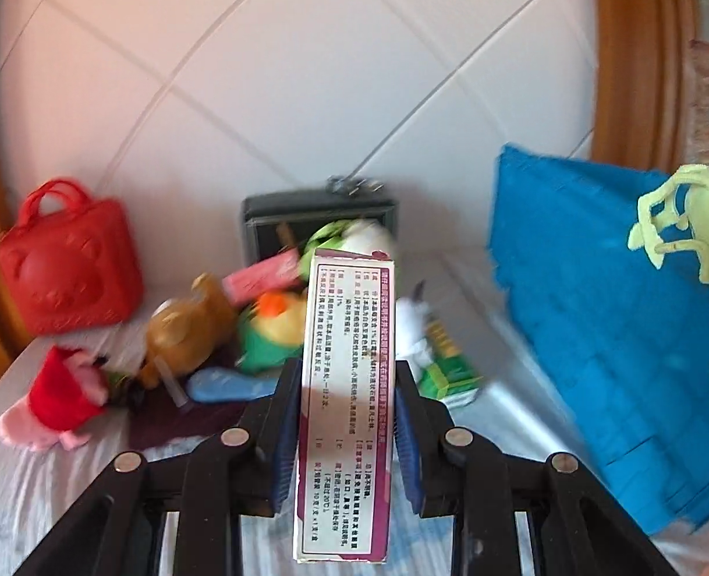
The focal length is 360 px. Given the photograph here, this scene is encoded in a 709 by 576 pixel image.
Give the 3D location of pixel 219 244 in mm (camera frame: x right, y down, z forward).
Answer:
(-284, -91, 713)

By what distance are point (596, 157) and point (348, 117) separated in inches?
26.31

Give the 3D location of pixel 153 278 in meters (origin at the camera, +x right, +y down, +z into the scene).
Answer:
(-0.445, -0.019, 0.703)

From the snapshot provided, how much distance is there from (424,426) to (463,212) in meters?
0.815

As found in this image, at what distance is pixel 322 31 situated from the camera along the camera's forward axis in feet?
1.798

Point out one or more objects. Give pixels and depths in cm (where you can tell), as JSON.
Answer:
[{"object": "dark box", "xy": [316, 221]}, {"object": "brown bear", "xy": [187, 327], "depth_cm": 42.2}, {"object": "red toy bag", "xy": [70, 263], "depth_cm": 47.0}, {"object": "green box", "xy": [448, 367], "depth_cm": 44.2}, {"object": "blue fabric bin", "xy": [634, 322], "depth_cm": 25.7}, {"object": "white-covered table", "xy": [53, 496]}]

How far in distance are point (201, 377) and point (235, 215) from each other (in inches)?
14.46

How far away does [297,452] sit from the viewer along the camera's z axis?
0.307 feet

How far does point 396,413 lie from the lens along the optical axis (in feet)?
0.309

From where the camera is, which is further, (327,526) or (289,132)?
(289,132)

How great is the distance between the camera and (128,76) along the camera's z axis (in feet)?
1.591

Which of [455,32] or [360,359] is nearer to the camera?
[360,359]

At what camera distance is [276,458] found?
0.073 meters

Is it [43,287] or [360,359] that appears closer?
[360,359]

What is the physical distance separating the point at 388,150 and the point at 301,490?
71.2 centimetres

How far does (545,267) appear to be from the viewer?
0.418 metres

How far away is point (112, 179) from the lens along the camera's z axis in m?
0.575

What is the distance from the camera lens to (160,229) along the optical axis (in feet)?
2.158
